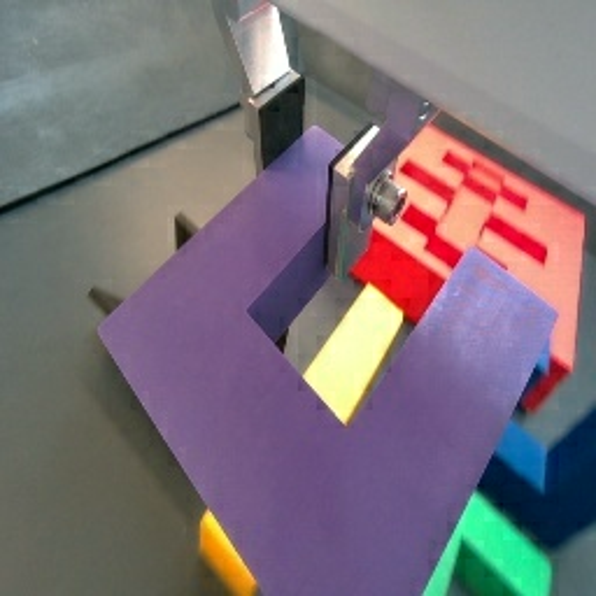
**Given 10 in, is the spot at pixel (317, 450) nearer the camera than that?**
Yes

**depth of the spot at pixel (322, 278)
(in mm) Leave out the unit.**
154

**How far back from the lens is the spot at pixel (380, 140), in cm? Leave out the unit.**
11.6

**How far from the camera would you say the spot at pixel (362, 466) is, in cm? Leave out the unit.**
9.8

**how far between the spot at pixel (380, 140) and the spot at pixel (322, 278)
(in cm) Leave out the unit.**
5.2

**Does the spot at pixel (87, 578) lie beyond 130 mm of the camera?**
Yes

